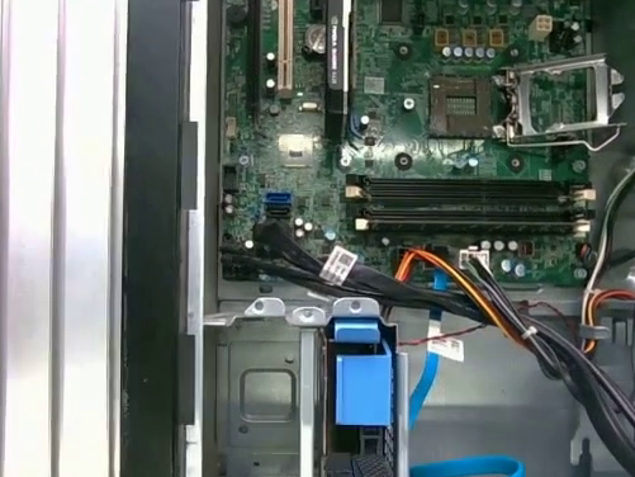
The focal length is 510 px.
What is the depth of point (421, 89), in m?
0.334
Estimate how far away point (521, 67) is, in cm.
32.9
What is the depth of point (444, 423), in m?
0.345
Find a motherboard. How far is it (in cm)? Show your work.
Position in the image: (380, 135)
Opposite edges: (223, 130), (572, 130)
Span in pixels = 572 - 223 = 349 px
True span ≈ 22.3 cm
Depth = focal length * true span / span in pixels = 510 * 22.3 / 349 = 32.6 cm
